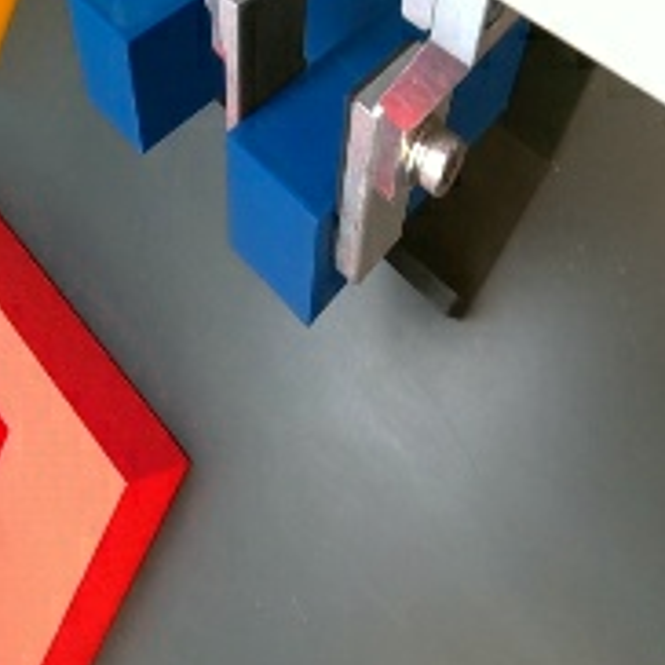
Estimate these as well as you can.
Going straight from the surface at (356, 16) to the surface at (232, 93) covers 2.6 in.
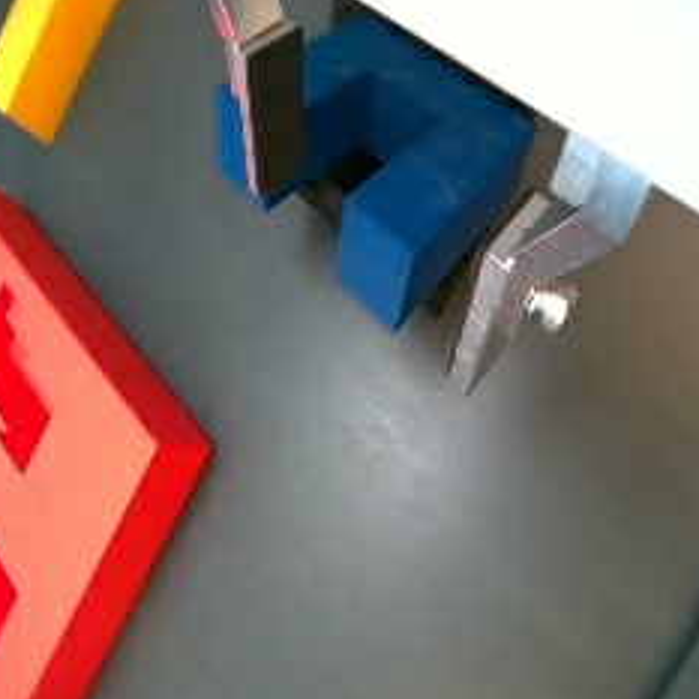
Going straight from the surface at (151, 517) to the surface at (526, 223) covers 8.8 in.
